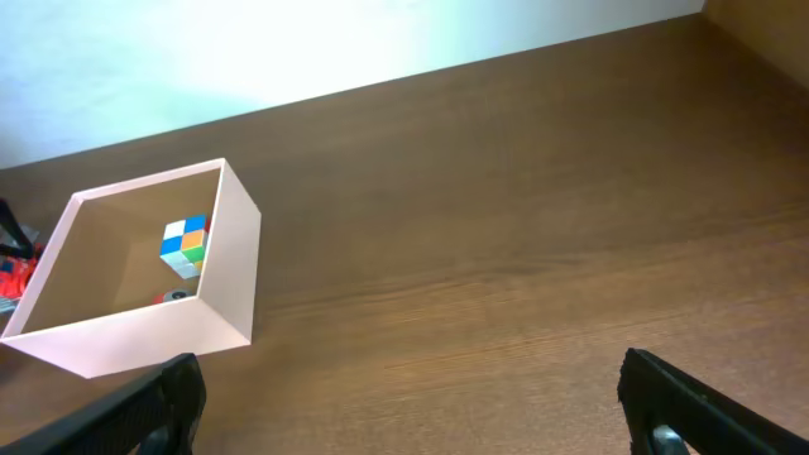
What's the along-axis gap between the gripper tips and the box at (89,324)? Report lengths in inches. Answer in a sentence.

The box at (89,324) lies ahead of the gripper tips, along the gripper axis, by 8.5 inches.

So is the box at (89,324) left of the fingers, or right of them? Answer in a sentence.

To center on the box at (89,324), the arm must translate left.

